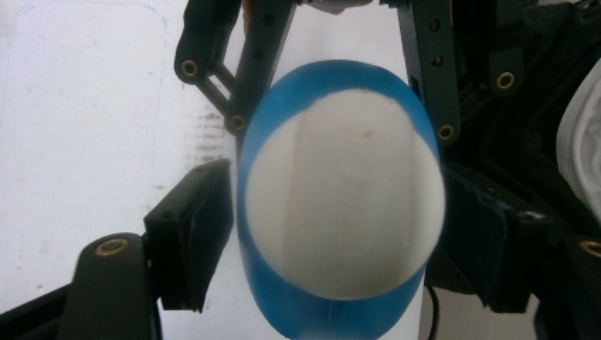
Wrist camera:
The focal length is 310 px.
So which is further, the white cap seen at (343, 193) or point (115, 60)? Point (115, 60)
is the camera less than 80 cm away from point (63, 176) Yes
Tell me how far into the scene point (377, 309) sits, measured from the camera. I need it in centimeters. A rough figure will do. 7 cm
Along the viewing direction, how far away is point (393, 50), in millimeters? 324 mm
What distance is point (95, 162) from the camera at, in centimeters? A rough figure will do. 34 cm
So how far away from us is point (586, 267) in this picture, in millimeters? 68 mm
